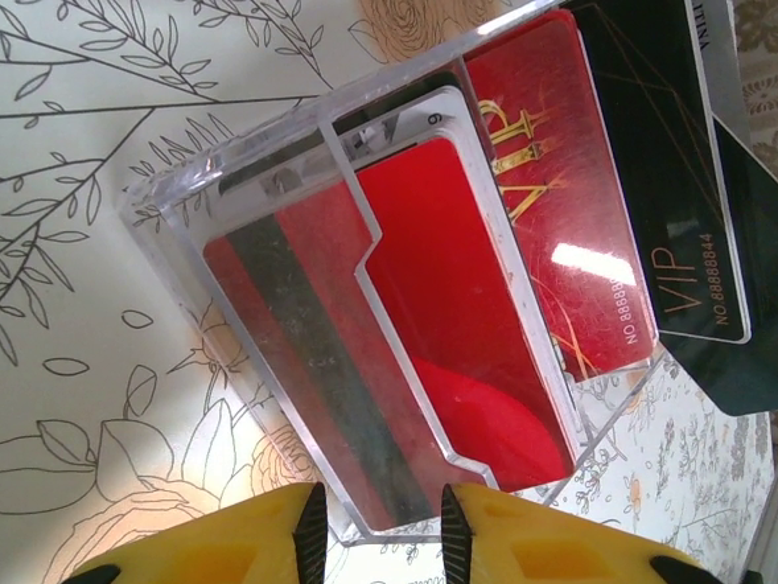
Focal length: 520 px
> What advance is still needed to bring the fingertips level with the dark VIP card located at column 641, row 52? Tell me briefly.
47mm.
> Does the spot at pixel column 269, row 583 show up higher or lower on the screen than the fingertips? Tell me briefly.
In the photo, the spot at pixel column 269, row 583 appears lower than the fingertips.
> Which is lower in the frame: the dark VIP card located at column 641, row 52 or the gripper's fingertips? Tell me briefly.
The gripper's fingertips are lower in the frame.
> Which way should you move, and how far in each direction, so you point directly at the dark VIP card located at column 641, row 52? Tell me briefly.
It needs 52mm to the right and 75mm up.
